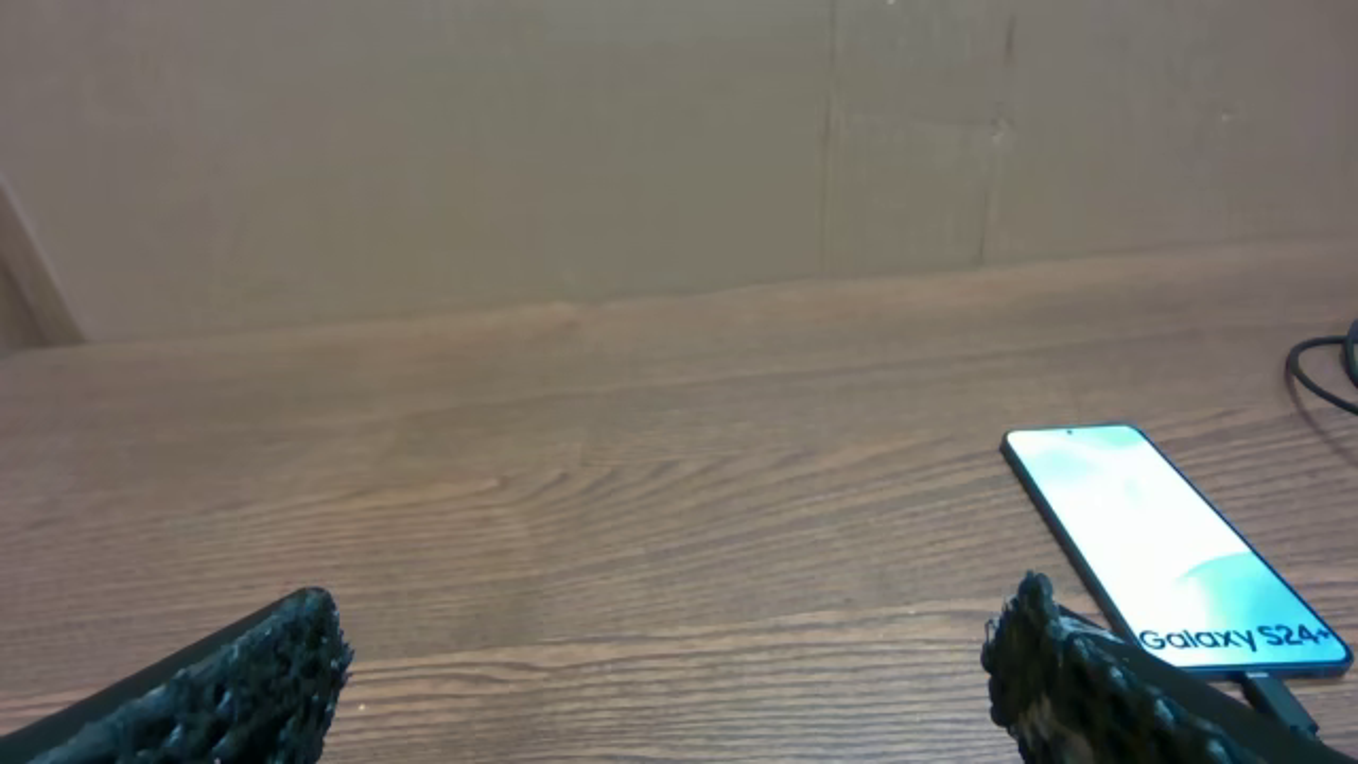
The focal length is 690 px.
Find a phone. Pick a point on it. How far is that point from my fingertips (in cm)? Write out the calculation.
Where the fingertips would meet: at (673, 627), depth: about 9.5 cm
Phone: at (1195, 597), depth: about 28.4 cm
Ahead = object depth - fingertip depth = 28.4 - 9.5 = 18.9 cm
Right of the fingertips: about 21.5 cm
Down from the fingertips: about 5.5 cm
Distance = sqrt(ahead^2 + right^2 + down^2) = sqrt(18.9^2 + 21.5^2 + 5.5^2) = 29.1 cm
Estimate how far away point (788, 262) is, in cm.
62.3
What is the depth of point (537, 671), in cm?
28.6
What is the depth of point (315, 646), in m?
0.089
